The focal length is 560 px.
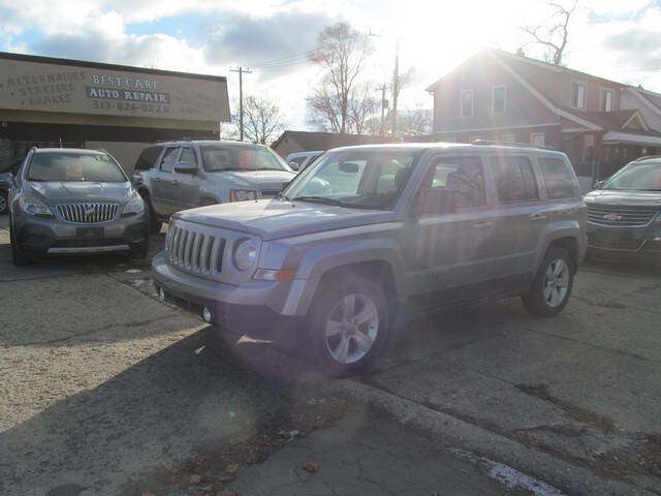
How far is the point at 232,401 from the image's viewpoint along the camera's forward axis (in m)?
3.87

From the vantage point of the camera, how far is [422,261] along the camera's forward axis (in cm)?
464

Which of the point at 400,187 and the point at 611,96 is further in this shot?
the point at 611,96

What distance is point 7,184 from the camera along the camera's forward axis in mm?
15492

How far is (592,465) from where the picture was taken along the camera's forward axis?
3170 millimetres

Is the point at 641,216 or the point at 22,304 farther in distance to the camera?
the point at 641,216

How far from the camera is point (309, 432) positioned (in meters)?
3.47

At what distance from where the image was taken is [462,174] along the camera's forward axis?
5121mm

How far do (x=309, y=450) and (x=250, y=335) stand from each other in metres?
0.99

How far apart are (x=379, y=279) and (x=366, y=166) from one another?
1.25 meters

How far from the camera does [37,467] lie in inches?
119

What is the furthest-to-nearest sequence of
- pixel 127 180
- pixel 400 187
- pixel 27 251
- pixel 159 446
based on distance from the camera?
pixel 127 180 > pixel 27 251 > pixel 400 187 > pixel 159 446

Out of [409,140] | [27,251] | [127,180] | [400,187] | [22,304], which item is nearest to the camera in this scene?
[400,187]

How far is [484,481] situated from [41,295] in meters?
5.48

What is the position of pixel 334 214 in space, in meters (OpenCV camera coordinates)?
(0.03, -0.26, 4.36)

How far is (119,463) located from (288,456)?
3.02ft

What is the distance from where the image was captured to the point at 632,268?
9219mm

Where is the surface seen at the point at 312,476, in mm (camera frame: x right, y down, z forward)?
(-95, 1208, 2982)

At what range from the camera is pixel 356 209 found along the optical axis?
461 centimetres

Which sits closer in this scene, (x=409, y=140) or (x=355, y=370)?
(x=355, y=370)

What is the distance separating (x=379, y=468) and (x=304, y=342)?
1.19m

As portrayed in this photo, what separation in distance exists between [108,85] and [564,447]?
21958 millimetres

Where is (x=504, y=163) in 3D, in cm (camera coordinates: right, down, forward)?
(169, -82, 548)
